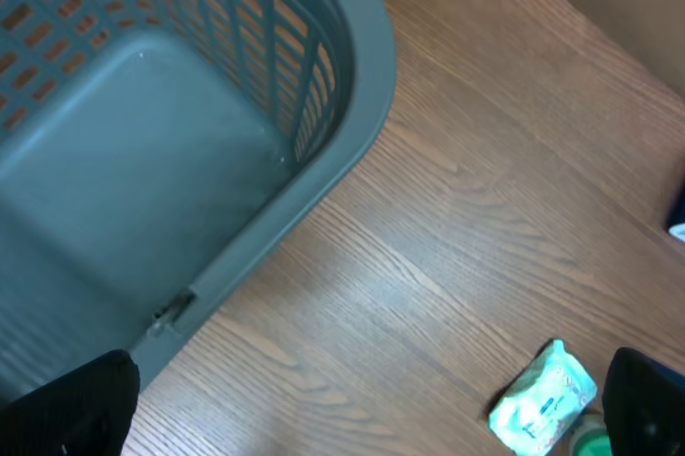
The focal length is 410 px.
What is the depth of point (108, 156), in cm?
42.7
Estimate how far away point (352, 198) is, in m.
0.46
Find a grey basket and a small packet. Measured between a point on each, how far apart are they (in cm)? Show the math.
Grey basket: pixel (165, 120), depth ≈ 43.6 cm
Small packet: pixel (551, 393), depth ≈ 44.9 cm
Difference in the image plane ≈ 51.1 cm
Depth difference = 44.9 − 43.6 = 1.3 cm
Distance = √(difference in the image plane² + depth difference²) = √(51.1² + 1.3²) = 51.1 cm
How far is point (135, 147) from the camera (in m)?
0.43
